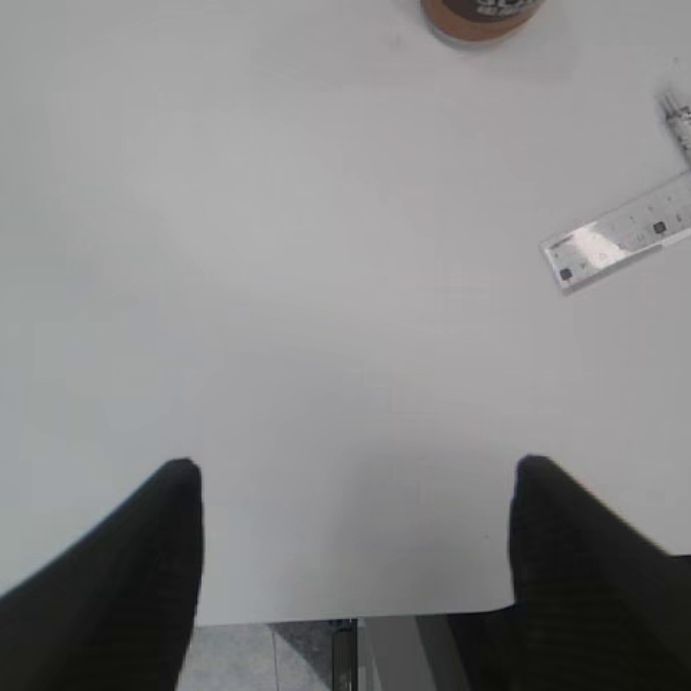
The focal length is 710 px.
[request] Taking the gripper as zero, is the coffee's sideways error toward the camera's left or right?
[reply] right
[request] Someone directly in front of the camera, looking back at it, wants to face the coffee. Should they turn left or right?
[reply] left
